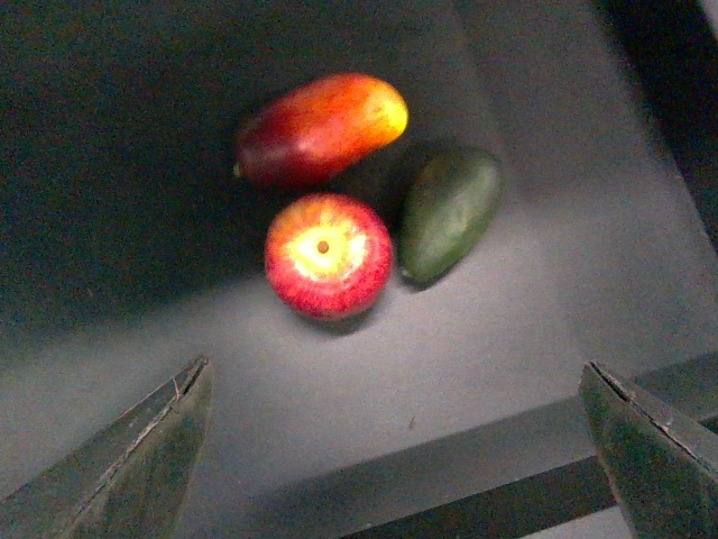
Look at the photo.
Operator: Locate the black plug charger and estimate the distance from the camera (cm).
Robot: Can't see any black plug charger.
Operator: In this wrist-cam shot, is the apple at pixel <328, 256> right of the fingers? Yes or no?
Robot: No.
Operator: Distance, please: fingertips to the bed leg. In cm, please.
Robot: Not found.
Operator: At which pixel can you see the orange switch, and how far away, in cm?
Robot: Orange switch not found.
